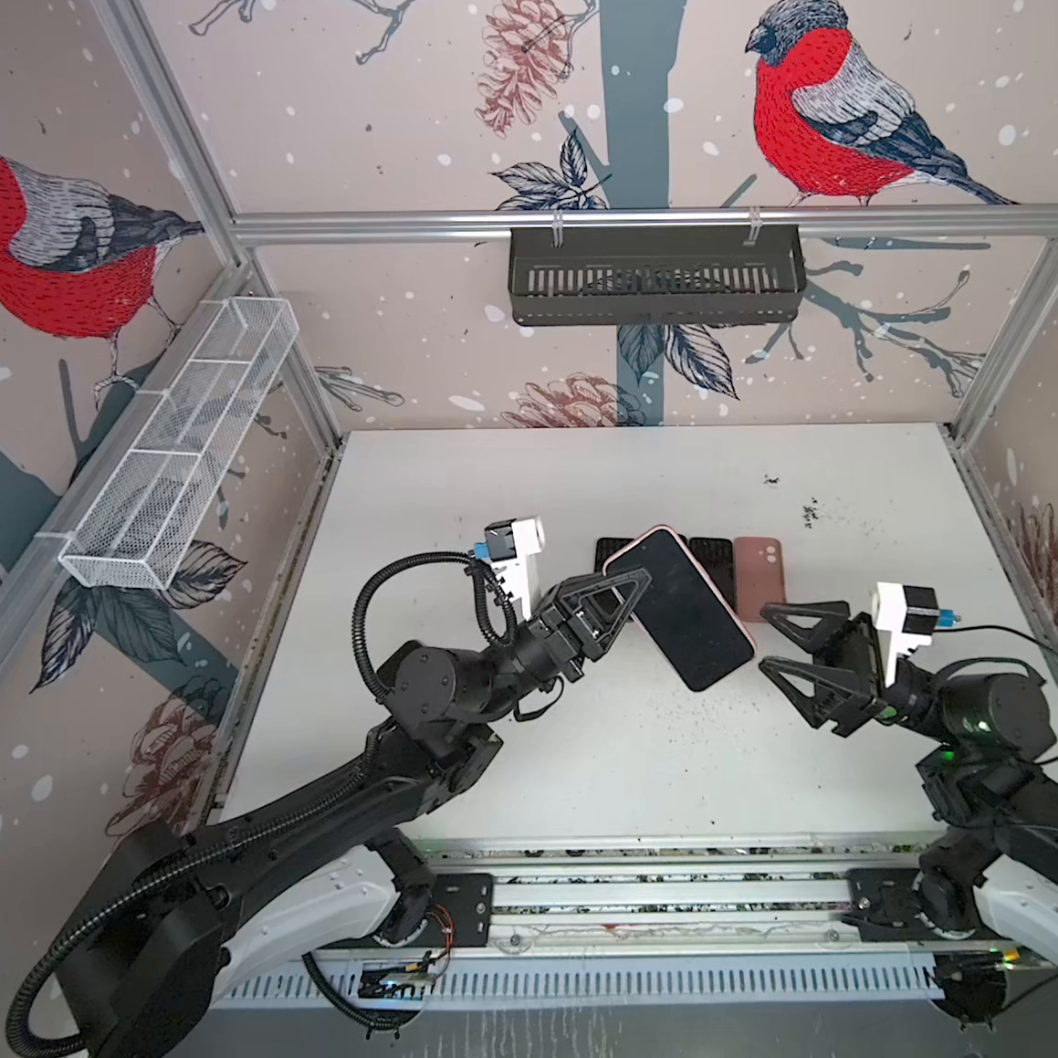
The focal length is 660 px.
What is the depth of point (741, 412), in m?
1.267
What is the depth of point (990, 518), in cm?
118.1
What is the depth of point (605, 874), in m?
0.776
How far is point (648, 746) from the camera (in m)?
0.875
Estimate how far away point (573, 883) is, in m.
0.775
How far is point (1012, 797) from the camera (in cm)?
56.5
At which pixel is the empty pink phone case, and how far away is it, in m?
(759, 562), 1.061 m
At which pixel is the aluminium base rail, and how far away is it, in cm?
(581, 902), 76.0 cm
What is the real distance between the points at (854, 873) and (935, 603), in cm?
41.9
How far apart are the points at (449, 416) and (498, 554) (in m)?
0.746
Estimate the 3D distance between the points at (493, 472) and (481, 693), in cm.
69.2
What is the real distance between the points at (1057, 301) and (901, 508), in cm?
39.5
